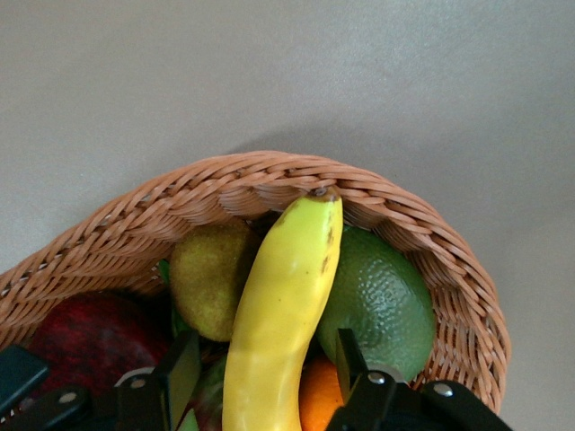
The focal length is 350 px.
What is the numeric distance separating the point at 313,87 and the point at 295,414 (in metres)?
0.181

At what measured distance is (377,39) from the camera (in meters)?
0.205

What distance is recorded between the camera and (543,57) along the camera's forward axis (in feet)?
0.676

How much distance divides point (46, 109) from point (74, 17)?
0.058 metres

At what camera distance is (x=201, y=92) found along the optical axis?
8.38 inches

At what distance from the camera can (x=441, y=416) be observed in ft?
0.310

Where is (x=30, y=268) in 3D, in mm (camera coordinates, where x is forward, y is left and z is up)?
(167, 126, -25)

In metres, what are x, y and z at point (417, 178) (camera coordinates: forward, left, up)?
(0.223, -0.082, 0.025)

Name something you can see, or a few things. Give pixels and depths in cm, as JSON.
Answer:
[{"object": "brownish pear", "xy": [211, 279], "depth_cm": 17.4}, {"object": "green citrus fruit", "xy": [382, 301], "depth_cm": 16.3}]

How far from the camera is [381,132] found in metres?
0.217

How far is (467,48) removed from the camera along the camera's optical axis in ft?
0.674

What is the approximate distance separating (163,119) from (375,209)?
144mm

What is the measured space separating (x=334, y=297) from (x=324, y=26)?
0.511 ft

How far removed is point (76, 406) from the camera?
0.327 feet

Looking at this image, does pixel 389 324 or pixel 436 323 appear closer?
pixel 389 324

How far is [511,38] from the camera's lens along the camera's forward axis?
0.204 meters

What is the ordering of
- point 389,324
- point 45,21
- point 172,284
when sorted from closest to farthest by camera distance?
point 389,324
point 172,284
point 45,21

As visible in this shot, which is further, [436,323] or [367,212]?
[436,323]
